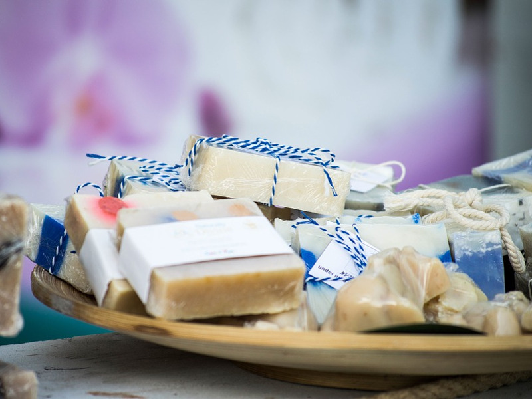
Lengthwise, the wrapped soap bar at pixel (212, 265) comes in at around 7 cm.
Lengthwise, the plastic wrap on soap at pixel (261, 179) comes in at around 8 cm.
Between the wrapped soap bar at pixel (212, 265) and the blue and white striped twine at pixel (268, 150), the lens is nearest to the wrapped soap bar.
